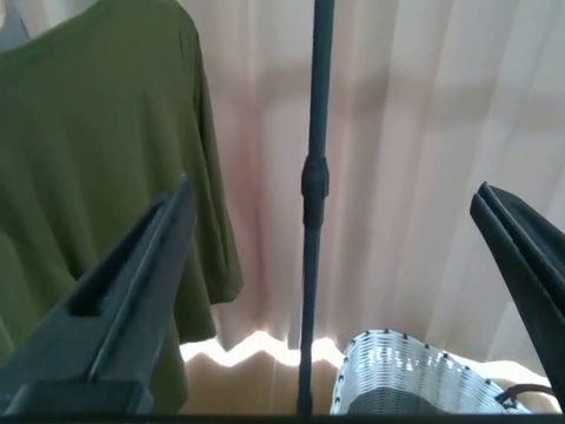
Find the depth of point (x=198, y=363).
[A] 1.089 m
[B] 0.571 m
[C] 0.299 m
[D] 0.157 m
[A] 1.089 m
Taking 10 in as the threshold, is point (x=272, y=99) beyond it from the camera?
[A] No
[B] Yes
[B] Yes
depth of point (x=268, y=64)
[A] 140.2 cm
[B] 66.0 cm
[B] 66.0 cm
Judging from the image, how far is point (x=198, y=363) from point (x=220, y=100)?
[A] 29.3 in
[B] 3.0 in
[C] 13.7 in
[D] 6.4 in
[A] 29.3 in
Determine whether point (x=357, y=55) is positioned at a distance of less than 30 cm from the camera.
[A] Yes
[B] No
[B] No
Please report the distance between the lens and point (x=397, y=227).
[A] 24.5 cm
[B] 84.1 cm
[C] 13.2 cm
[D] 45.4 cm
[B] 84.1 cm
